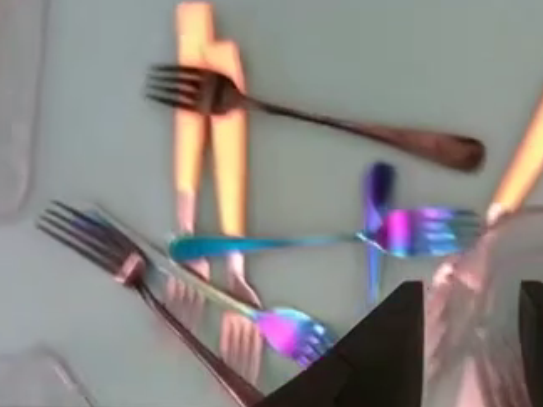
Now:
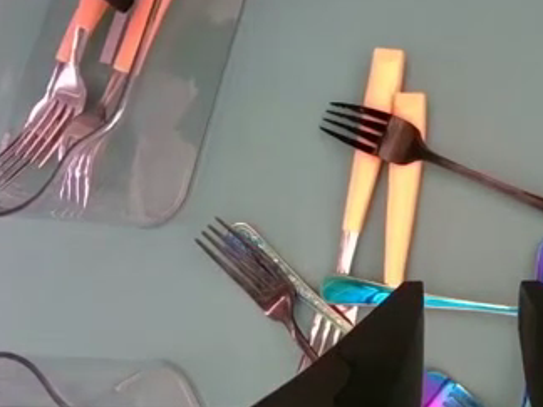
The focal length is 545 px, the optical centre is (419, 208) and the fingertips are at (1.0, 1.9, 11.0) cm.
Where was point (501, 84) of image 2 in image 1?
[310, 17]
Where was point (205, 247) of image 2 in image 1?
[50, 231]
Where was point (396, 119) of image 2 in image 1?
[209, 73]
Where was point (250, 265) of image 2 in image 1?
[98, 241]
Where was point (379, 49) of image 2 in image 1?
[184, 4]
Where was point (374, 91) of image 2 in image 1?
[185, 47]
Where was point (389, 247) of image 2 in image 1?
[223, 197]
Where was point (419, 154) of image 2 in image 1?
[240, 103]
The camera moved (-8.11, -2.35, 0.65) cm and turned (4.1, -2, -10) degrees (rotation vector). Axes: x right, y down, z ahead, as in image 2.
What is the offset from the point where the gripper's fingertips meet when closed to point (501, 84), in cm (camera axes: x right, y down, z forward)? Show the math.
In image 1: (310, 17)
Lens distortion: small
Without the rotation = (310, 17) rotated by (-4.1, 2, 10) degrees = (362, 47)
Parallax in x = 362 − 501 = -139 px
Pixels from centre = 362 − 419 = -57 px
Depth = (focal length × move right − pixels from centre × move ahead) ÷ parallax = (545 × (-8.11) − (-57) × 0.65) ÷ (-139) = (-4419.95 − (-37.05)) ÷ (-139) = -4382.9 ÷ (-139) = 31.5 cm
Right of the camera = (x − centre x) × depth ÷ focal length = (501 − 419) × 31.5 ÷ 545 = 4.7 cm
Down from the camera = (y − centre y) × depth ÷ focal length = (84 − 208) × 31.5 ÷ 545 = -7.2 cm
Offset = (right, down, depth) − fingertips = (4.7, -7.2, 31.5) − (1.0, 1.9, 11.0) = (3.7, -9.1, 20.5) cm
Is that point where the fingertips would close? no
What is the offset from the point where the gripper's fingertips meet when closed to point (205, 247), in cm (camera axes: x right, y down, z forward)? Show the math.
In image 1: (50, 231)
Lens distortion: small
Without the rotation = (50, 231) rotated by (-4.1, 2, 10) degrees = (75, 207)
Parallax in x = 75 − 205 = -130 px
Pixels from centre = 75 − 419 = -344 px
Depth = (focal length × move right − pixels from centre × move ahead) ÷ parallax = (545 × (-8.11) − (-344) × 0.65) ÷ (-130) = (-4419.95 − (-223.6)) ÷ (-130) = -4196.35 ÷ (-130) = 32.3 cm
Right of the camera = (x − centre x) × depth ÷ focal length = (205 − 419) × 32.3 ÷ 545 = -12.7 cm
Down from the camera = (y − centre y) × depth ÷ focal length = (247 − 208) × 32.3 ÷ 545 = 2.3 cm
Offset = (right, down, depth) − fingertips = (-12.7, 2.3, 32.3) − (1.0, 1.9, 11.0) = (-13.7, 0.4, 21.3) cm
Is that point where the fingertips would close? no
